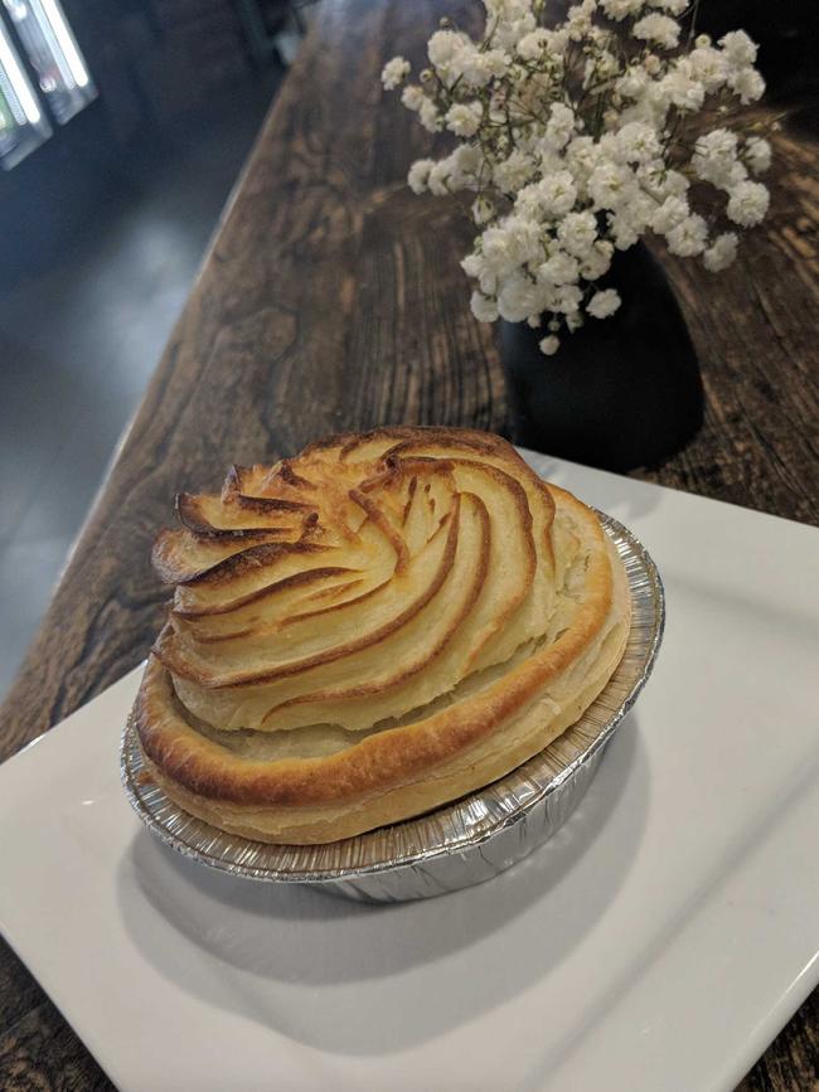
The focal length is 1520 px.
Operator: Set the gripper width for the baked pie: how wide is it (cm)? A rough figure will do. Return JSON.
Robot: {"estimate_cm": 12}
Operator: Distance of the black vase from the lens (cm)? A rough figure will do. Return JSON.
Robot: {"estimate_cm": 44}
